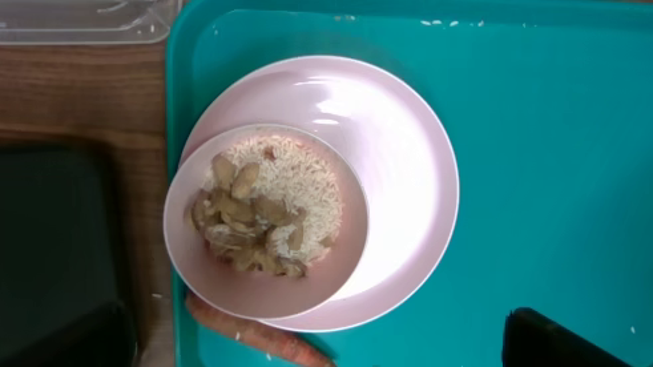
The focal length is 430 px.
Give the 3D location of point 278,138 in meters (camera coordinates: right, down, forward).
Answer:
(-0.031, -0.029, 0.276)

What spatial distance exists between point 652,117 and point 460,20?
0.167m

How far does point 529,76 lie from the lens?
0.303 m

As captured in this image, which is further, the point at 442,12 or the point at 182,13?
the point at 442,12

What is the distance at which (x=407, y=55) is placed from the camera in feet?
0.953

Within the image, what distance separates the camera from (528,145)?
31.4 cm

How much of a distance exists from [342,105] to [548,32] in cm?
15.5

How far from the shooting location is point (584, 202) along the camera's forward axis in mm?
329

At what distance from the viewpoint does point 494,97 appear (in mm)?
304

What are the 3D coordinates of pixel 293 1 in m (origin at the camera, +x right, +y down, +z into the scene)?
(-0.021, -0.115, 0.269)

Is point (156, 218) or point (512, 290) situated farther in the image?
point (512, 290)

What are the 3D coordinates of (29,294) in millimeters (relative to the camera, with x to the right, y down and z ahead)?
(-199, 75, 287)

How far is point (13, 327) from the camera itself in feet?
0.956

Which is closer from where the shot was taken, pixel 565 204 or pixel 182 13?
pixel 182 13

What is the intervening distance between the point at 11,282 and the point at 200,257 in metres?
0.135

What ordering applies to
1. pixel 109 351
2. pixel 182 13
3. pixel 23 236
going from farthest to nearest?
pixel 23 236
pixel 182 13
pixel 109 351

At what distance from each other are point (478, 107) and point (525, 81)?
0.039 m

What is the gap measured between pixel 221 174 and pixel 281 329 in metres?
0.117

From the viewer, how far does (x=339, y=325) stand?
12.08 inches

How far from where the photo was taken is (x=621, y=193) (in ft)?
1.086

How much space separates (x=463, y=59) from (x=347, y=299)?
188mm

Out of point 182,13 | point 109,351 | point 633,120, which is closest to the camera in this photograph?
point 109,351

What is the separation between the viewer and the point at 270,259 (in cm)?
27.7
